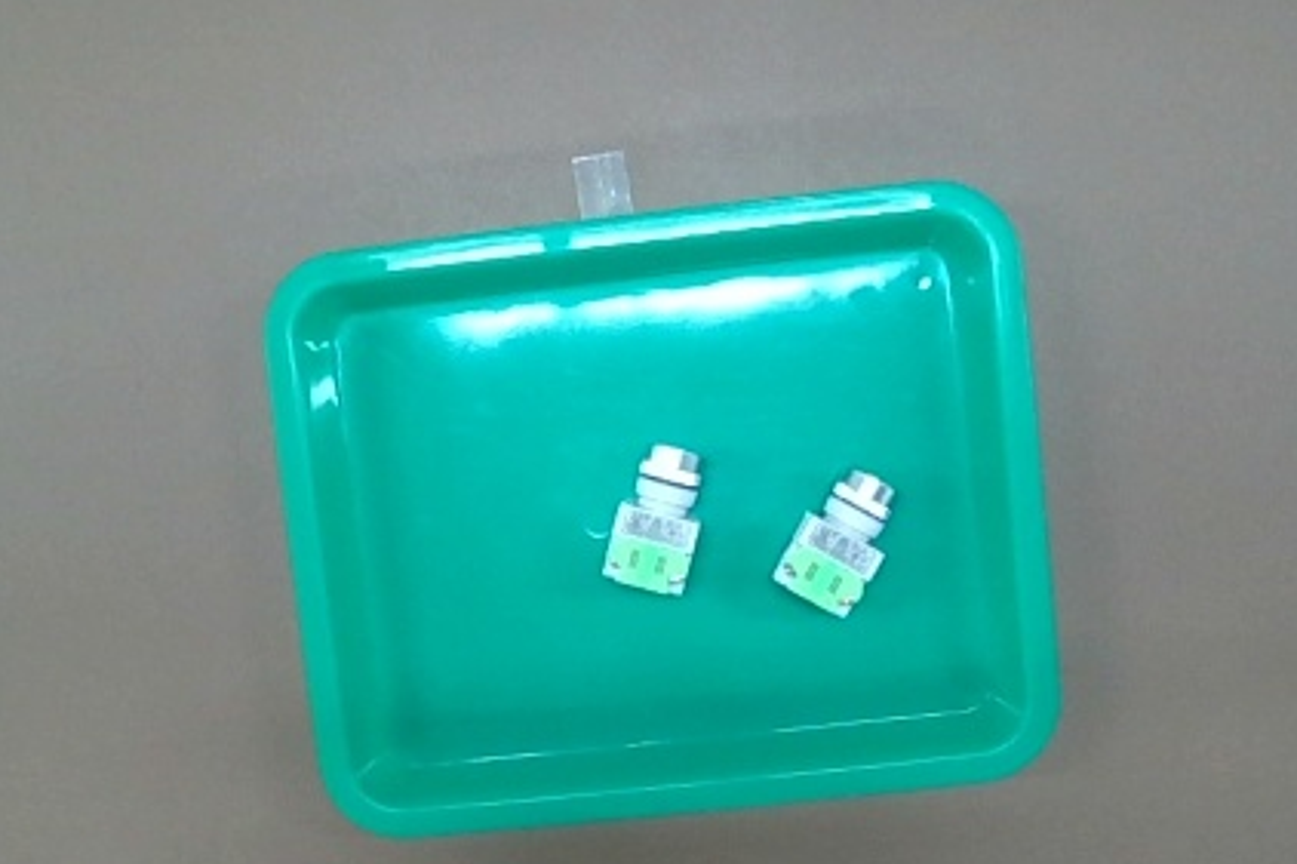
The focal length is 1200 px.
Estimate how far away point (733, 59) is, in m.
0.537
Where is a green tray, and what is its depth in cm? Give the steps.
Location: (437, 733)
Edges: (290, 555), (1039, 473)
Size in pixels = √((1039 − 290)² + (555 − 473)²) = 753 px
Physical size ≈ 33.1 cm
Depth = focal length × physical size / size in pixels = 1200 × 33.1 / 753 = 52.7 cm
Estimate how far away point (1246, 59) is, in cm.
52.8
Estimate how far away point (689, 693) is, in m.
0.555
